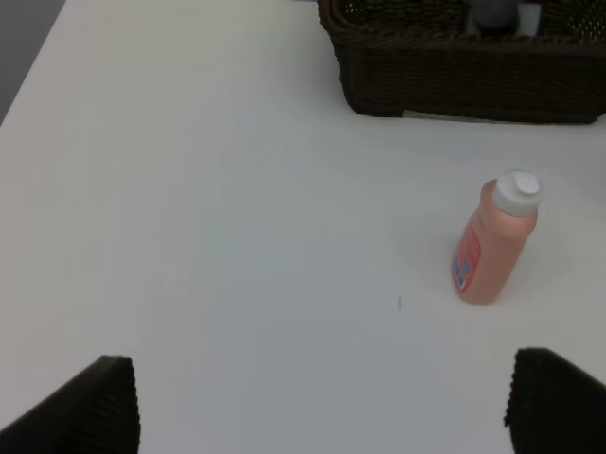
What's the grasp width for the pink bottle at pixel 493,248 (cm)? I'd put it at 3.8 cm.
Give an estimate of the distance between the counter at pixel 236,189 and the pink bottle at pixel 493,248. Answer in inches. Around 8.5 in.
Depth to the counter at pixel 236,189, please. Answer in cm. Approximately 47.7 cm.
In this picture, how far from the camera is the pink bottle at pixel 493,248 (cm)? That's 35.5 cm.
